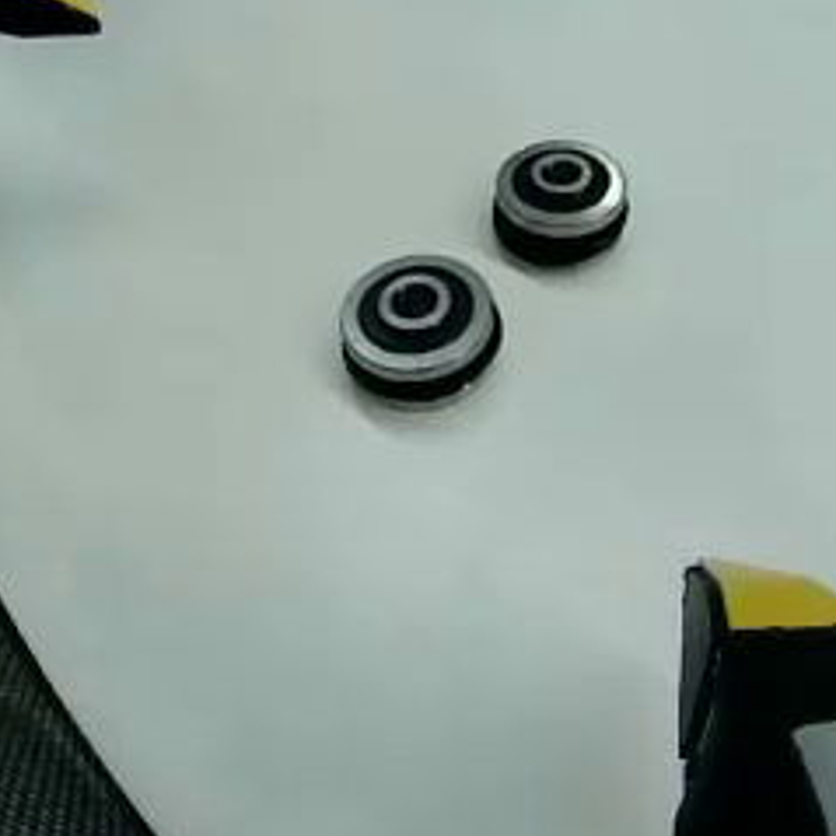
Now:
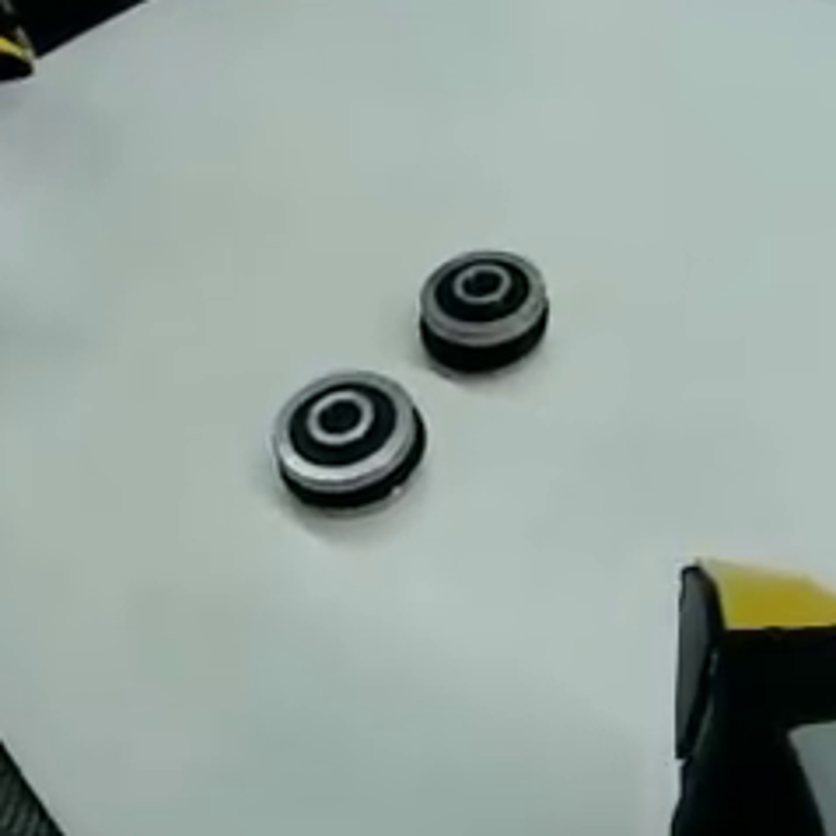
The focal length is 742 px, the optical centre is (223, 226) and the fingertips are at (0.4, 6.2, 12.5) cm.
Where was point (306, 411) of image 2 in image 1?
[377, 292]
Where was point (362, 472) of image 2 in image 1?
[436, 362]
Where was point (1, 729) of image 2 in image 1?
[21, 627]
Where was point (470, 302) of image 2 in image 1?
[548, 191]
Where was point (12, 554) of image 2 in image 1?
[48, 446]
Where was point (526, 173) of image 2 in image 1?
[590, 72]
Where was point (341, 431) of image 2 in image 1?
[414, 317]
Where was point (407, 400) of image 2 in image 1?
[484, 288]
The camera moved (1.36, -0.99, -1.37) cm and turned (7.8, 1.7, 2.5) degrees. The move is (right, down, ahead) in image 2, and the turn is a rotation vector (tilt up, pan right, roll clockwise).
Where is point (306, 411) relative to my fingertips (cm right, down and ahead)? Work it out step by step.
Same point in image 1: (377, 292)
Lens distortion: small
Without the rotation = (377, 292) rotated by (-7.8, -1.7, -2.5) degrees = (362, 389)
Shift in x = 362 − 306 = 56 px
Pixels from centre = 362 − 223 = 139 px
Depth = (focal length × move right − pixels from centre × move ahead) ÷ shift = (742 × 1.36 − 139 × (-1.37)) ÷ 56 = (1009.12 − (-190.43)) ÷ 56 = 1199.55 ÷ 56 = 21.4 cm
Right of the camera ≈ 2.4 cm
Down from the camera ≈ 5.5 cm
Offset = (right, down, depth) − fingertips = (2.4, 5.5, 21.4) − (0.4, 6.2, 12.5) = (2.0, -0.7, 8.9) cm
Would closing now pinch that exact spot? no
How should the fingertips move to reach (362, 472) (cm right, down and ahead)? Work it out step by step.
Same point in image 1: (436, 362)
Lens distortion: small
Without the rotation = (436, 362) rotated by (-7.8, -1.7, -2.5) degrees = (427, 459)
Shift in x = 427 − 362 = 65 px
Pixels from centre = 427 − 223 = 204 px
Depth = (focal length × move right − pixels from centre × move ahead) ÷ shift = (742 × 1.36 − 204 × (-1.37)) ÷ 65 = (1009.12 − (-279.48)) ÷ 65 = 1288.6 ÷ 65 = 19.8 cm
Right of the camera ≈ 3.9 cm
Down from the camera ≈ 6.9 cm
Offset = (right, down, depth) − fingertips = (3.9, 6.9, 19.8) − (0.4, 6.2, 12.5) = (3.5, 0.7, 7.3) cm
Would closing now pinch that exact spot? no
